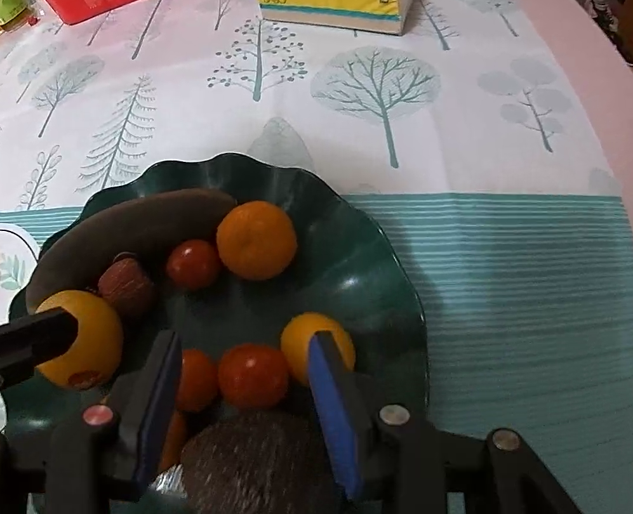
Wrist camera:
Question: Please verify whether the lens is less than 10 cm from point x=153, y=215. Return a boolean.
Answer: false

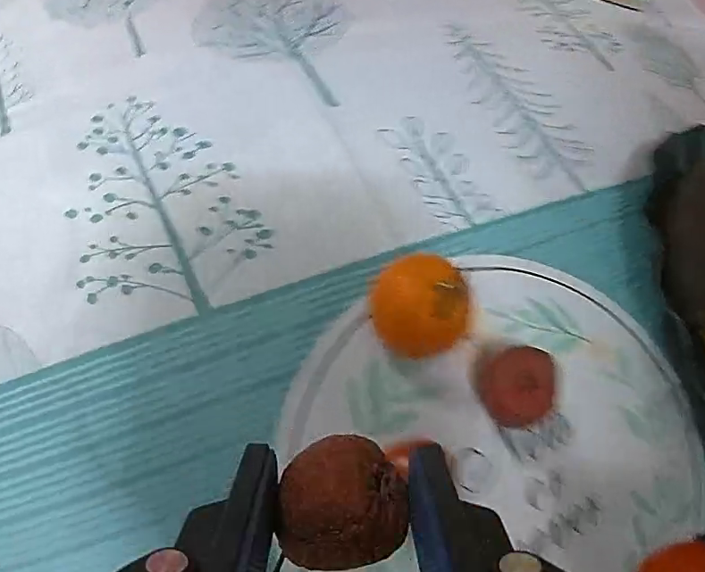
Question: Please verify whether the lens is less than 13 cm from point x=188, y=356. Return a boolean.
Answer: false

